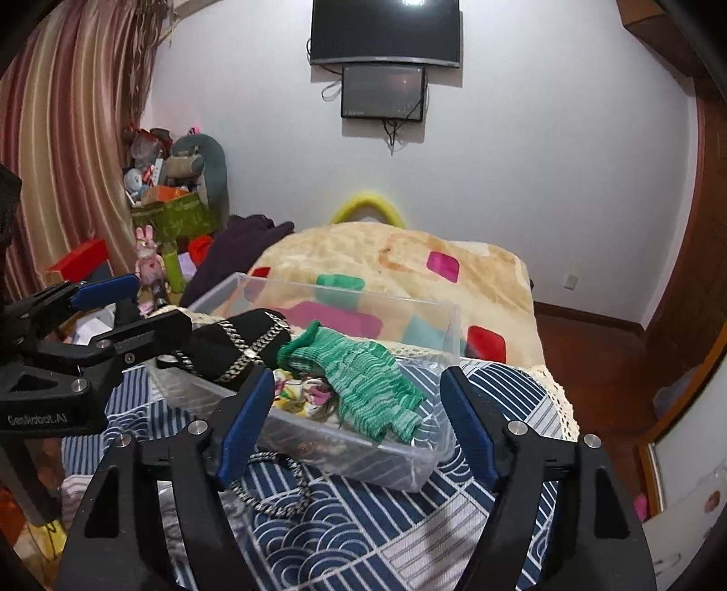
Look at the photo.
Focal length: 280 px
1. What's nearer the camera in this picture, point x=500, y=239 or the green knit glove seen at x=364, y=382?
the green knit glove seen at x=364, y=382
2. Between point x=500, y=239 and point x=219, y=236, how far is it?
133.5 cm
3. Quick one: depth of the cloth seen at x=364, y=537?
14.2 cm
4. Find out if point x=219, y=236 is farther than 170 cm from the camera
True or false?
false
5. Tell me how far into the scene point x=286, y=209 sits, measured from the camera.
155.0 cm
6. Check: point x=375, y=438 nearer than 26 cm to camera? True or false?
true
